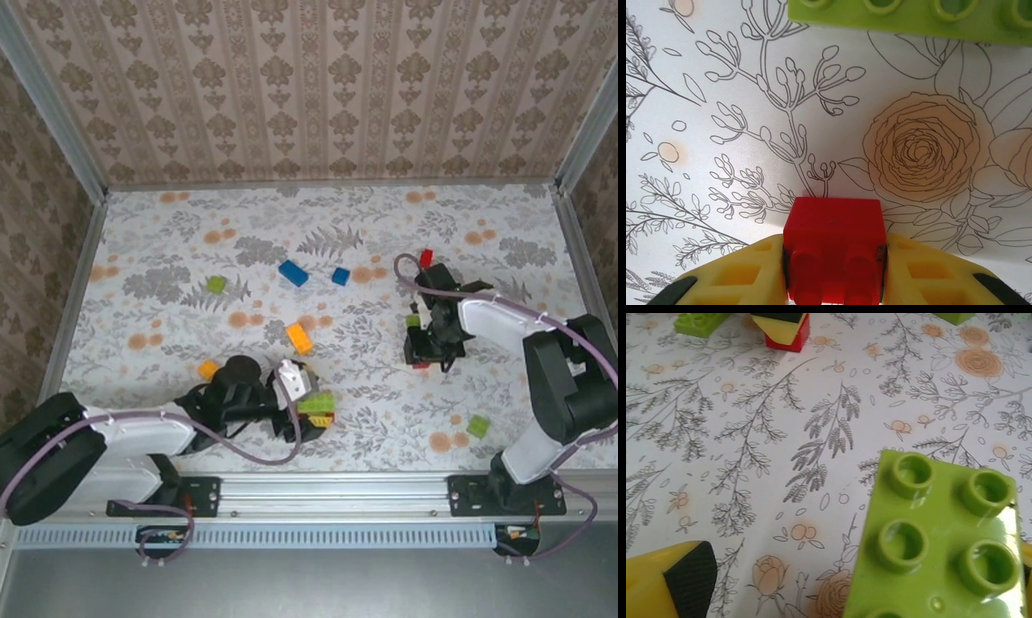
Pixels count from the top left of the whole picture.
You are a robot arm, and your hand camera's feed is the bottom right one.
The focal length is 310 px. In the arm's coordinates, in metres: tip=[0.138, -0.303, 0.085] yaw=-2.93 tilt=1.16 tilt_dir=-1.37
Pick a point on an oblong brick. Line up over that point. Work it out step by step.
Oblong brick: pixel (937, 561)
Where the gripper would land: (844, 610)
Offset right in the picture ≈ 0.017 m
Offset up in the picture ≈ -0.014 m (measured in the arm's xy plane; from this camera angle, the point appears above the landing spot)
Picture right, in the arm's axes = (cos(yaw), sin(yaw)) = (cos(-2.93), sin(-2.93)) = (-0.978, -0.210)
Picture up, in the arm's axes = (-sin(yaw), cos(yaw)) = (0.210, -0.978)
Move = offset right × picture right + offset up × picture up = 0.017 × (-0.978, -0.210) + (-0.014) × (0.210, -0.978) = (-0.020, 0.010) m
New position = tip + move = (0.138, -0.303) + (-0.020, 0.010) = (0.118, -0.293) m
Length of the move = √((-0.020)² + 0.010²) = 0.022 m
Lined up to begin with (within 0.02 m)? 0.022 ≥ 0.02, so no
